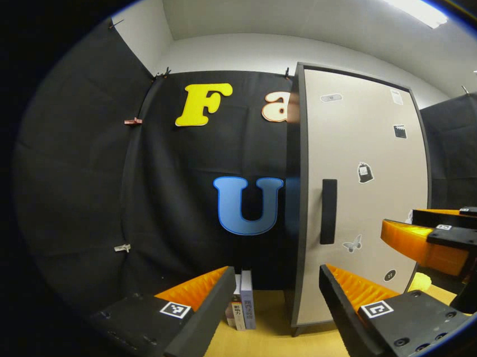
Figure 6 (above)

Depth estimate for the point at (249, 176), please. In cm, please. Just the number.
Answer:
83.6
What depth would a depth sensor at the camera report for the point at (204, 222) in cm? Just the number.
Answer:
82.0
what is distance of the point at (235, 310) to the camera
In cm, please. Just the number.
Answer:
41.3
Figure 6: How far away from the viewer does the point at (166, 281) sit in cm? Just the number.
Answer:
78.0
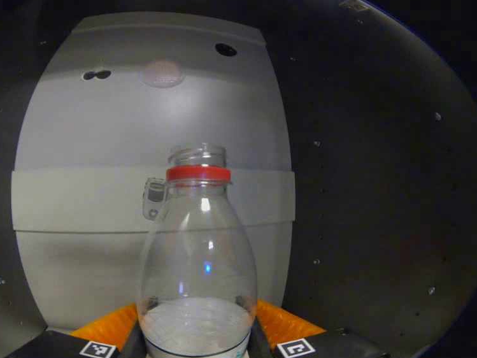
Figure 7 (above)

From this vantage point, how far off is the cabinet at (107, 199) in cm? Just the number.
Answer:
16.6
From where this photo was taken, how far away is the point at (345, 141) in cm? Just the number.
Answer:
20.3
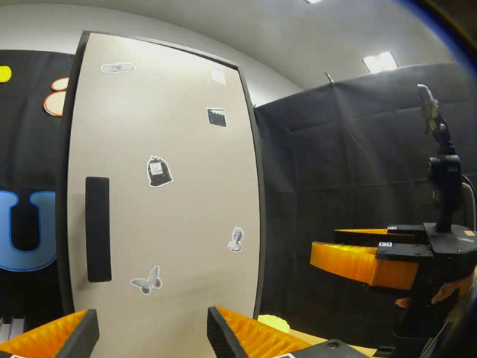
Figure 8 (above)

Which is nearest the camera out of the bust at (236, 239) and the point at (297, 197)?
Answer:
bust at (236, 239)
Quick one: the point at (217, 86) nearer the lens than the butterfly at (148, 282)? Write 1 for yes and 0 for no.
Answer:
0
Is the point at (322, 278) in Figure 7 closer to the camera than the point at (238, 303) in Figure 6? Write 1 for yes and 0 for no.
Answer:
1
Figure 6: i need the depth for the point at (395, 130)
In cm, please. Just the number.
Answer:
30.7
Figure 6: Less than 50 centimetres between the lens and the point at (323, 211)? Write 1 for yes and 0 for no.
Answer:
1
